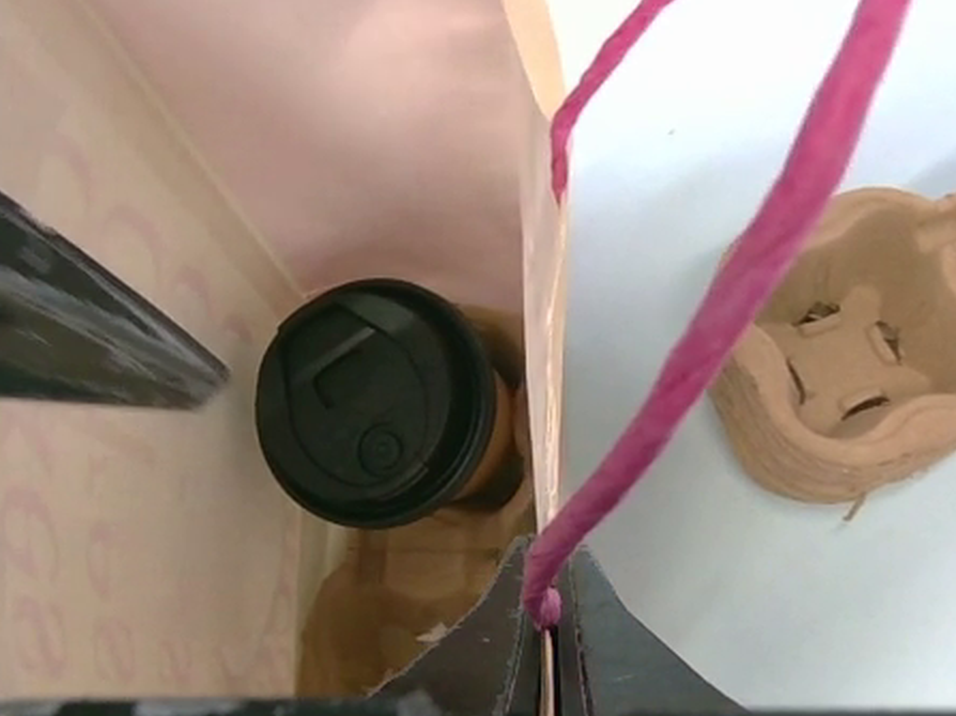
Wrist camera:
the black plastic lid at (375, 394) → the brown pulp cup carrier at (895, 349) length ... 8.4 inches.
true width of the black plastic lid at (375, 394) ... 3.3 inches.
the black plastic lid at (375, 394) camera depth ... 11.3 inches.
